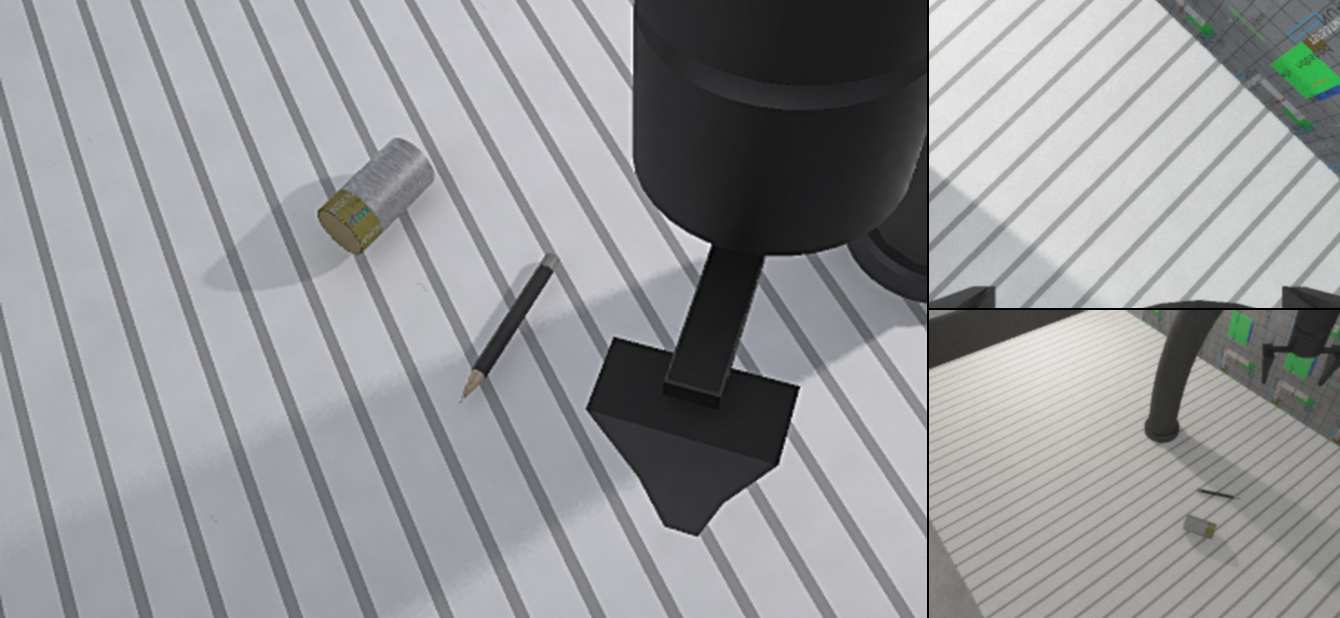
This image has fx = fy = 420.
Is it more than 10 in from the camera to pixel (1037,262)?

Yep

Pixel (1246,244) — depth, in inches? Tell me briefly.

Roughly 15.3 in.

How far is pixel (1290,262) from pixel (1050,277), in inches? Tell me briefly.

8.6 in or so.

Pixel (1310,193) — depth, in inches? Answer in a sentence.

That's 15.8 in.

